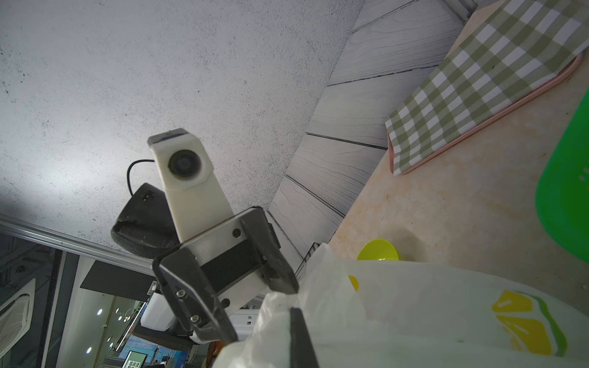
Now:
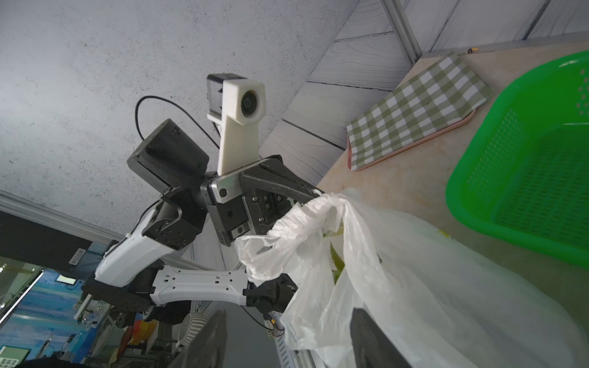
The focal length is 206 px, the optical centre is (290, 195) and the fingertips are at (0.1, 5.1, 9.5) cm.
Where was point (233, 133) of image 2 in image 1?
[181, 198]
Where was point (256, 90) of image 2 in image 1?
[189, 149]
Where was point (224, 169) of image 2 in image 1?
[184, 236]
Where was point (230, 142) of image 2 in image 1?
[181, 208]
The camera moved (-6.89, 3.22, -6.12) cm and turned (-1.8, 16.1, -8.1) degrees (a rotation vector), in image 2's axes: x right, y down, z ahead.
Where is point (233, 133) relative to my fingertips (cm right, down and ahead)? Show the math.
Match in image 1: (181, 198)
Lens distortion: small
Without the rotation = (181, 198) rotated by (1.8, -16.1, 8.1) degrees = (93, 168)
Parallax in x = 93 − 233 = -140 px
Pixels from centre = 93 − 290 = -197 px
Depth = (focal length × move right − pixels from centre × move ahead) / parallax = (206 × (-6.89) − (-197) × (-6.12)) / (-140) = (-1419.34 − 1205.64) / (-140) = -2624.98 / (-140) = 18.7 cm
Right of the camera ≈ -5.2 cm
Down from the camera ≈ -5.3 cm
From the fingertips = (right, down, depth) − fingertips = (-5.2, -5.3, 18.7) − (0.1, 5.1, 9.5) = (-5.3, -10.4, 9.2) cm
If I closed now, would that point be between the fingertips? no
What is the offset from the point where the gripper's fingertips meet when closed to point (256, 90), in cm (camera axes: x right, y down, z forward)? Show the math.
Match in image 1: (189, 149)
Lens distortion: small
Without the rotation = (189, 149) rotated by (1.8, -16.1, 8.1) degrees = (112, 110)
Parallax in x = 112 − 256 = -144 px
Pixels from centre = 112 − 290 = -178 px
Depth = (focal length × move right − pixels from centre × move ahead) / parallax = (206 × (-6.89) − (-178) × (-6.12)) / (-144) = (-1419.34 − 1089.36) / (-144) = -2508.7 / (-144) = 17.4 cm
Right of the camera ≈ -2.9 cm
Down from the camera ≈ -8.3 cm
From the fingertips = (right, down, depth) − fingertips = (-2.9, -8.3, 17.4) − (0.1, 5.1, 9.5) = (-3.0, -13.4, 7.9) cm
If I closed now, would that point be between the fingertips? no
